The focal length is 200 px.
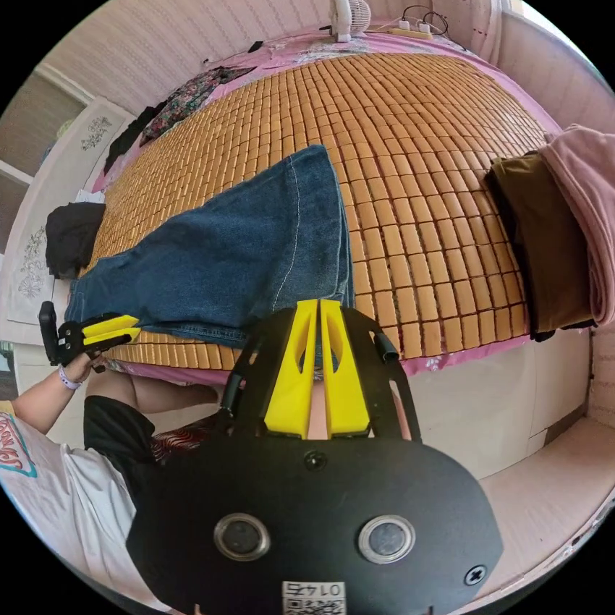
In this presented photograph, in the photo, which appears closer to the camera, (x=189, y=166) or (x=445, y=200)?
(x=445, y=200)

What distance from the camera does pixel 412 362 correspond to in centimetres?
20.6

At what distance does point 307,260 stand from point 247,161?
251mm

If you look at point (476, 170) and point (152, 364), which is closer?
point (476, 170)

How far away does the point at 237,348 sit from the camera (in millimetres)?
255

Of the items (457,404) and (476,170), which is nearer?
(476,170)

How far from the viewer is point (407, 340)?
200 mm

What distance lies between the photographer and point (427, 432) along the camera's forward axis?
0.614m

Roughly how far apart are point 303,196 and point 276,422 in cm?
25.4

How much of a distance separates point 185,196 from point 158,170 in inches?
10.63

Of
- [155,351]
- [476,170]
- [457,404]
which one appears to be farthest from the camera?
[457,404]

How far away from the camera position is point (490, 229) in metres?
0.176

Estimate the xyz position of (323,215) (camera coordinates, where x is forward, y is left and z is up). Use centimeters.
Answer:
(22.7, -1.8, 10.9)

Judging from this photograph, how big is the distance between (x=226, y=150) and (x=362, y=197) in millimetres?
329

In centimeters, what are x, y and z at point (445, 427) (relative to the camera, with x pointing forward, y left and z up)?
(59.3, -53.0, -47.6)

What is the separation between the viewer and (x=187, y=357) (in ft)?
0.923

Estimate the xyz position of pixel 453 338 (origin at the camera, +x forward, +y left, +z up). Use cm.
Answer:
(18.6, -16.0, -3.6)

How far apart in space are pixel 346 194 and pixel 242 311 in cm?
20.2

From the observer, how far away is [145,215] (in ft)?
1.302

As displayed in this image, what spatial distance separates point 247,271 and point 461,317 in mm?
265

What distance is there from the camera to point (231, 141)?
0.338 metres

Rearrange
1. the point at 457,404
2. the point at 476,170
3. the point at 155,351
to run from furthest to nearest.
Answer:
the point at 457,404
the point at 155,351
the point at 476,170

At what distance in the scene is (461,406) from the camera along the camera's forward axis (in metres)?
0.586
